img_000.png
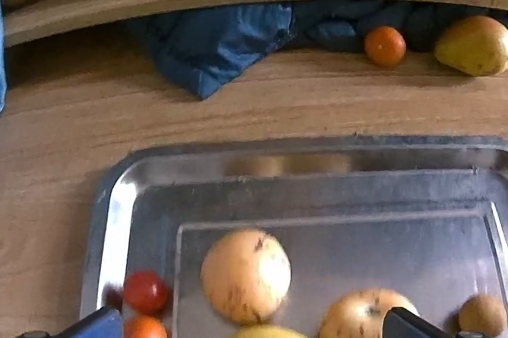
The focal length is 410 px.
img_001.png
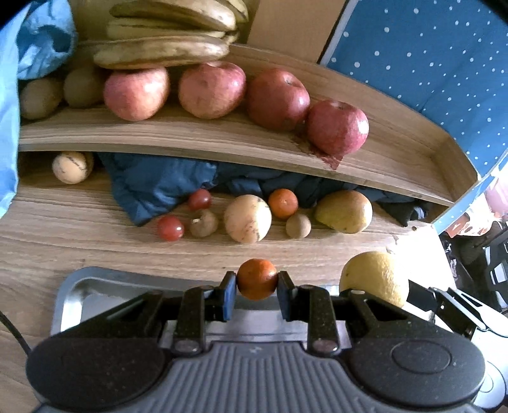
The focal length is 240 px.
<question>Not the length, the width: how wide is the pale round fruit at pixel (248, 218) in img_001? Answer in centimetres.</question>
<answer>4.8 cm</answer>
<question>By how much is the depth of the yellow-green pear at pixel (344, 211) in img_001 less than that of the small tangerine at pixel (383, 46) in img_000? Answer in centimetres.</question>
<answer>4.2 cm</answer>
